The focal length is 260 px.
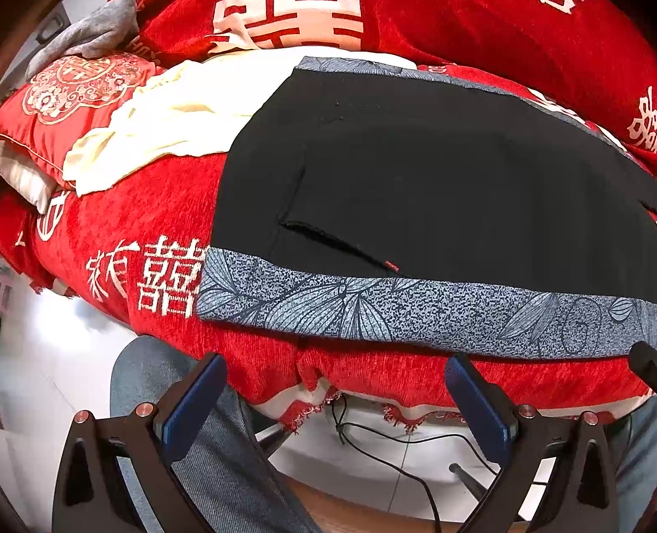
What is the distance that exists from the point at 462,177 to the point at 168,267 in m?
0.233

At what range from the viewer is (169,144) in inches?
9.11

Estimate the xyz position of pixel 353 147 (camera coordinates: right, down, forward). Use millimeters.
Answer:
(18, -90, 181)

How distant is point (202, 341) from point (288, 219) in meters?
0.112

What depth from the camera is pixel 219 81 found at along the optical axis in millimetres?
305

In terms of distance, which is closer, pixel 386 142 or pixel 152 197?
pixel 386 142

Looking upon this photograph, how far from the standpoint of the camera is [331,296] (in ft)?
0.520

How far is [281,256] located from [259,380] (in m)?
0.106

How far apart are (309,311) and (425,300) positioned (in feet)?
0.228

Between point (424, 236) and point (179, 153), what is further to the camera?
point (179, 153)

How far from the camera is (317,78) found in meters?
0.253

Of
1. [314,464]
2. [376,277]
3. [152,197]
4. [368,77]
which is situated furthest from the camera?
[314,464]

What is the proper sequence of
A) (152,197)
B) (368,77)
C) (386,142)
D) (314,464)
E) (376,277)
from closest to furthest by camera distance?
(376,277) < (386,142) < (152,197) < (368,77) < (314,464)

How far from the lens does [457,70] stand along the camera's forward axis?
1.059 feet

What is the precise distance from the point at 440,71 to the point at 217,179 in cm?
40.2

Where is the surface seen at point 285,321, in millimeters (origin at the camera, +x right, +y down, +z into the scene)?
(-26, 34, 156)

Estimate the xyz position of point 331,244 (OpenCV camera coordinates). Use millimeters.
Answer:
(2, -15, 173)

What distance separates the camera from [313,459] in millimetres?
489

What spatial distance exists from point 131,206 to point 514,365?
14.80 inches

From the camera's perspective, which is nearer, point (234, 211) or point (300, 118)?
point (234, 211)

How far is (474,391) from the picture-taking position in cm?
7.5

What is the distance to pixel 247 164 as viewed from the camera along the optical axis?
0.196m

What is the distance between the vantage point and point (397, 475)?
44.8cm
